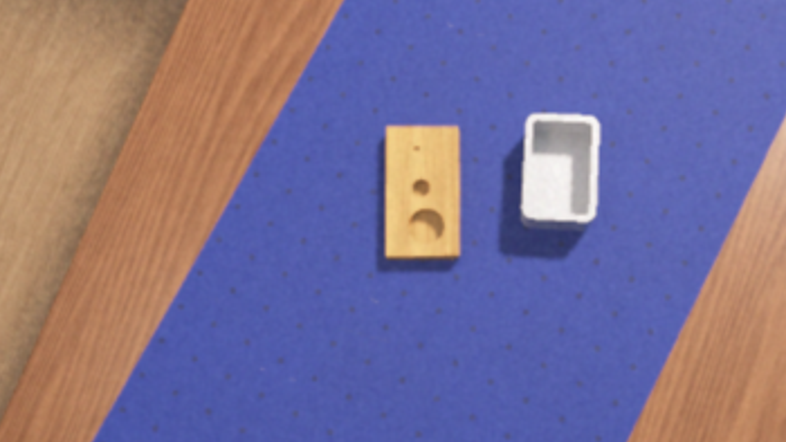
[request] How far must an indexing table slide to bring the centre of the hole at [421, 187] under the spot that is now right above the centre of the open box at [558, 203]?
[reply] 9.7 centimeters
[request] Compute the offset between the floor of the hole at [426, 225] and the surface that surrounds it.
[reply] 1.2 centimeters
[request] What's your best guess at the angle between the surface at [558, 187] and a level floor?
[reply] 0 degrees
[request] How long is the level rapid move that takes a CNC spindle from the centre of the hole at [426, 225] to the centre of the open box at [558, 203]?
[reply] 9.9 centimeters
